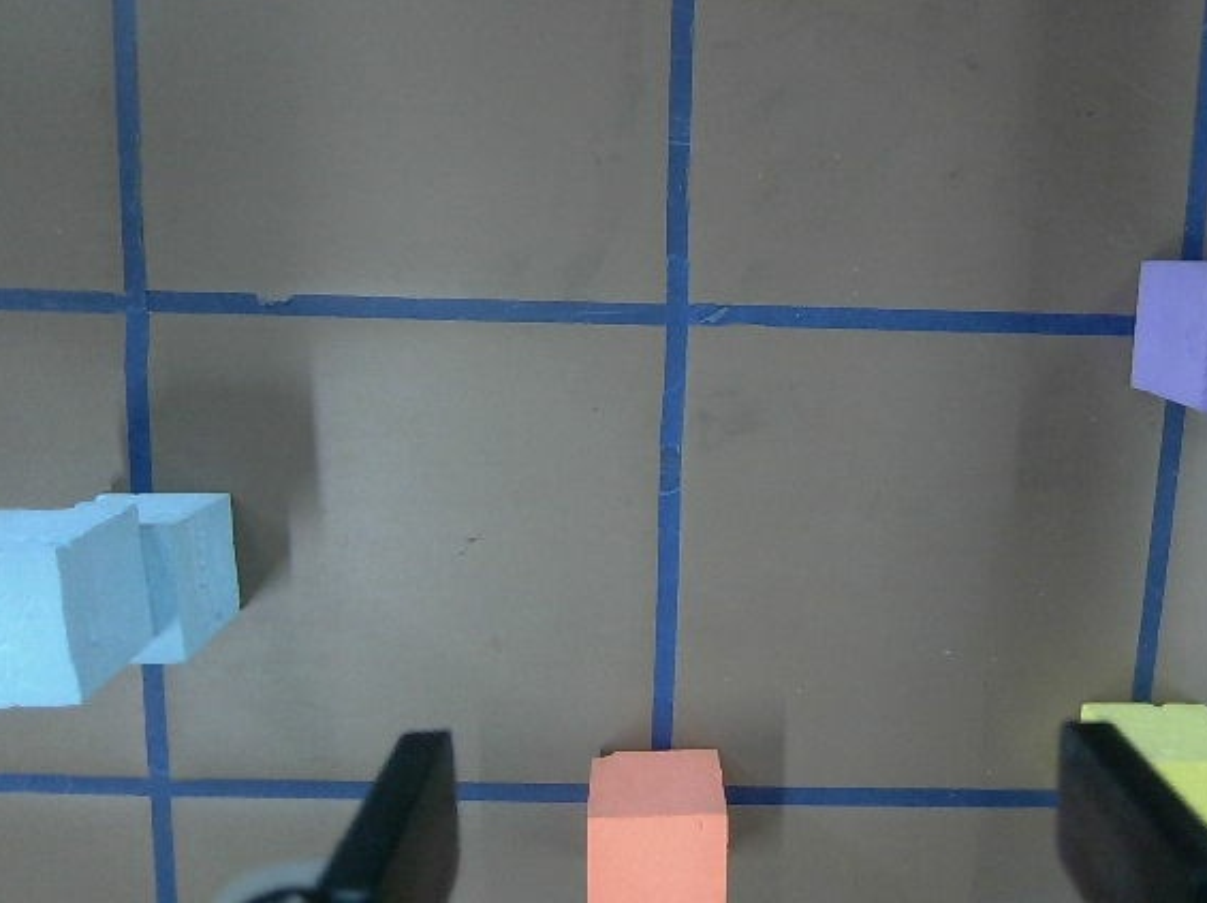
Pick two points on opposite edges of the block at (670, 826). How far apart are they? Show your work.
Real span ~ 6.1 cm
Endpoints: (588, 826), (727, 826)
Apparent span = 727 - 588 = 139 px
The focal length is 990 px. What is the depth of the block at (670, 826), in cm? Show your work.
Distance = focal length * real span / apparent span = 990 * 6.1 / 139 = 43.4 cm
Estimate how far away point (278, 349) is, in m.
0.454
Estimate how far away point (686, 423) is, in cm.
46.4
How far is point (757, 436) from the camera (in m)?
0.466
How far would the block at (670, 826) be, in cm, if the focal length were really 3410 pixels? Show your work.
Distance = focal length * real span / apparent span = 3410 * 6.1 / 139 = 149.6 cm
